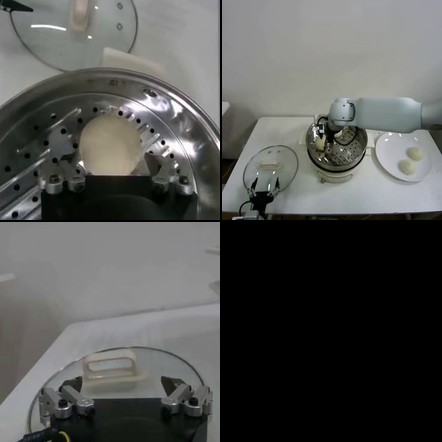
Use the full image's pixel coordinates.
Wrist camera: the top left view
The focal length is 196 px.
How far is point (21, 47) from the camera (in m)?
0.392
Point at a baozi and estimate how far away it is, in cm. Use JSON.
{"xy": [110, 143], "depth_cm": 21.8}
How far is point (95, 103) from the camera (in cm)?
25.7
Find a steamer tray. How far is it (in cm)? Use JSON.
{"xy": [30, 161], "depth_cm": 22.4}
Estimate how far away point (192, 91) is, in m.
0.481
